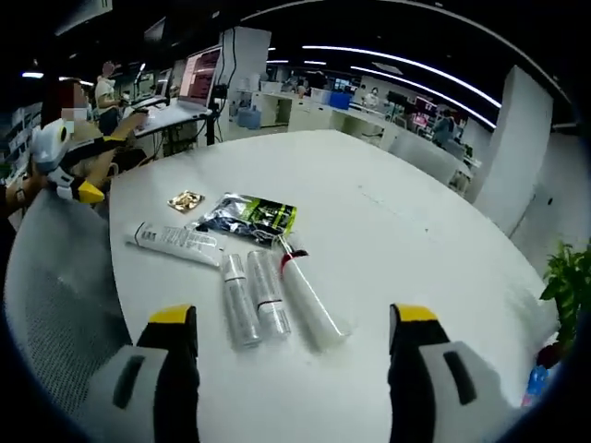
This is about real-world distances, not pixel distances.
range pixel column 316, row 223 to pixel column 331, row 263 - 0.094 m.
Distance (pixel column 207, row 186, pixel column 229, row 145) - 0.293 m.
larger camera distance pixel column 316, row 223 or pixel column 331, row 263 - Pixel column 316, row 223.
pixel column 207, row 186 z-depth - 0.411 m.
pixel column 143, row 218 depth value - 0.304 m.
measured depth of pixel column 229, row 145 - 0.631 m.
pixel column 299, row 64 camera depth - 4.340 m.
